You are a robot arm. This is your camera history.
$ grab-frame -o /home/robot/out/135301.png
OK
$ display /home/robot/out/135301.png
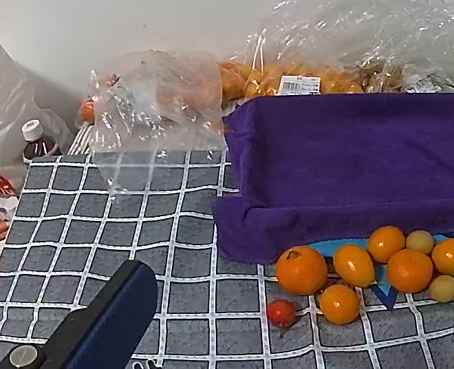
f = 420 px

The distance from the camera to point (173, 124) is 514 millimetres.
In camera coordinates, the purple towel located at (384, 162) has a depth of 455 millimetres.
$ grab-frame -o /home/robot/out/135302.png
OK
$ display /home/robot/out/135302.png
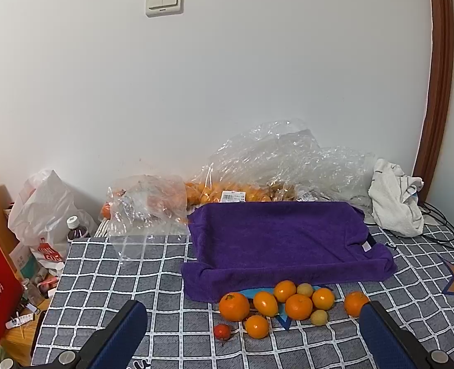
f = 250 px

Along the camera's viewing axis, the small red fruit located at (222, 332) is 285 millimetres out.
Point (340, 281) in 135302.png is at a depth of 366 millimetres.
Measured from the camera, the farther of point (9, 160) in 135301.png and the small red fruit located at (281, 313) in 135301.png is point (9, 160) in 135301.png.
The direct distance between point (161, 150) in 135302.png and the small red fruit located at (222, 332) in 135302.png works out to 479 millimetres.
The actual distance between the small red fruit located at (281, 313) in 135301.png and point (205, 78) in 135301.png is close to 343 millimetres.
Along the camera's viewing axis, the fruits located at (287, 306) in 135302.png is 313 millimetres out.
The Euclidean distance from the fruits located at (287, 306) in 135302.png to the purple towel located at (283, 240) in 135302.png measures 171 millimetres.
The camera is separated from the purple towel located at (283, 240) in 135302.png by 471 millimetres.
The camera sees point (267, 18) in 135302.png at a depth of 523 millimetres.
